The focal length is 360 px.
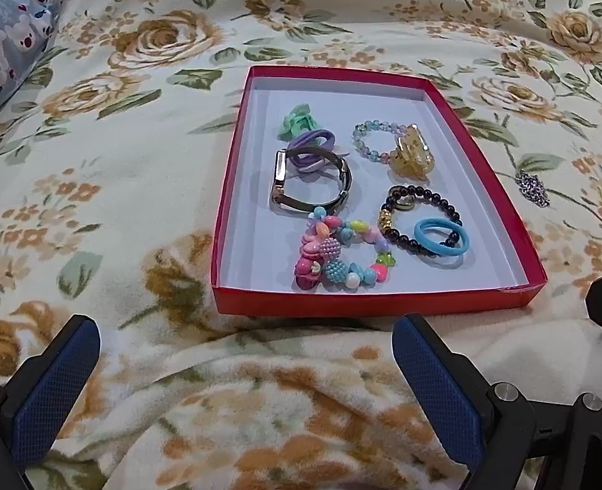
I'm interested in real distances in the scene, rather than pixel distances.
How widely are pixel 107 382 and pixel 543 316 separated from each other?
0.957ft

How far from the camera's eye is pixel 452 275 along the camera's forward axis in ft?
0.757

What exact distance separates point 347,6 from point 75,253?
56.7 centimetres

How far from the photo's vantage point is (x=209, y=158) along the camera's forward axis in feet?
0.993

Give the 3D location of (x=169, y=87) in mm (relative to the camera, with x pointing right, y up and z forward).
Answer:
(-172, 209, 419)

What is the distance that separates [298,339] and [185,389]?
0.067 metres

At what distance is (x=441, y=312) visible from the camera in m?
0.205

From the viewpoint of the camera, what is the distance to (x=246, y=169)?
0.284 m

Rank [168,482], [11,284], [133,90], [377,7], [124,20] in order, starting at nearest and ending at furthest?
[168,482], [11,284], [133,90], [124,20], [377,7]

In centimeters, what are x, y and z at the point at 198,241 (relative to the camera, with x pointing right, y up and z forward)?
(-6.9, 0.2, 23.6)

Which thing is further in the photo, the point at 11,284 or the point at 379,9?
the point at 379,9

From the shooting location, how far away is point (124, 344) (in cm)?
21.0

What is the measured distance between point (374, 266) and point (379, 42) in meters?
0.430

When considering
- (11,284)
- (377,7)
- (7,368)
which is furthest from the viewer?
(377,7)

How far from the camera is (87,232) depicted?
0.265 m

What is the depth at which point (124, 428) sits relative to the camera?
158 mm

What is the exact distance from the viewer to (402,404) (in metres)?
0.155

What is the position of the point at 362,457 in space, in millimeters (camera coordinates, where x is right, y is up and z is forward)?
(31, -96, 141)

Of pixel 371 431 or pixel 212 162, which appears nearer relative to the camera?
pixel 371 431

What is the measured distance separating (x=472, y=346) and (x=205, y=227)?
0.195m

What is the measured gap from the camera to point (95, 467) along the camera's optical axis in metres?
0.148

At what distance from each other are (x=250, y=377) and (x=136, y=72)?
479 mm

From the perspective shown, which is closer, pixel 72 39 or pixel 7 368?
pixel 7 368
